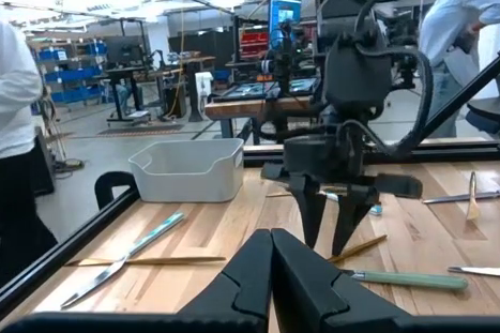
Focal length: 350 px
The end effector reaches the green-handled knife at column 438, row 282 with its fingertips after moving nineteen centimetres right, fifteen centimetres down and twenty centimetres forward.
